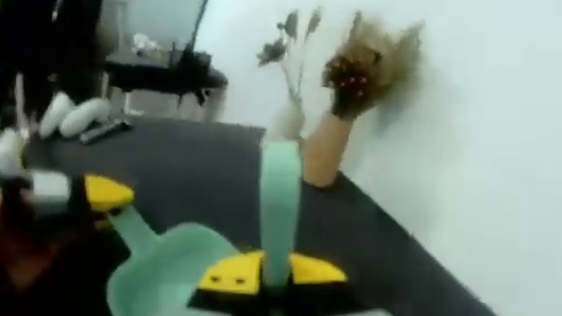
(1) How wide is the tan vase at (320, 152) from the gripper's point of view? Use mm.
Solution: 82 millimeters wide.
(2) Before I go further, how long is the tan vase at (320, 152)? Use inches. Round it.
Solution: It comes to about 5 inches.
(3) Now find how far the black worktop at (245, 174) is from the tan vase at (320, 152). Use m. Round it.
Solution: It comes to 0.14 meters.
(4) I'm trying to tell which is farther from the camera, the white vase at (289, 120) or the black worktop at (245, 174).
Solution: The white vase, by depth.
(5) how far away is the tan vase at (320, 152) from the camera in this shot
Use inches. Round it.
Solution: About 17 inches from the camera.
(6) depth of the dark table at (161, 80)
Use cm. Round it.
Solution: The camera is 104 centimeters from the dark table at (161, 80).
